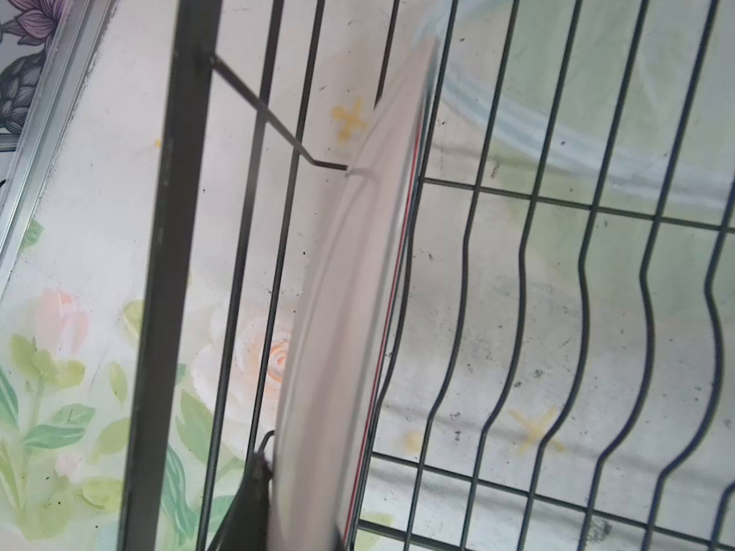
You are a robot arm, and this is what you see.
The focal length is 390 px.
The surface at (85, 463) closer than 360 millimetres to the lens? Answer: yes
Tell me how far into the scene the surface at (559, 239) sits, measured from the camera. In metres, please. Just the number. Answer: 0.223
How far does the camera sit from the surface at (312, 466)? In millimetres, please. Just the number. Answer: 79
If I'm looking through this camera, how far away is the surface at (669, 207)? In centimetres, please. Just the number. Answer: 22.3
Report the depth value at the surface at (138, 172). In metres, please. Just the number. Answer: 0.206
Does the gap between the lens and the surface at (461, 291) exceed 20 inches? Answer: no
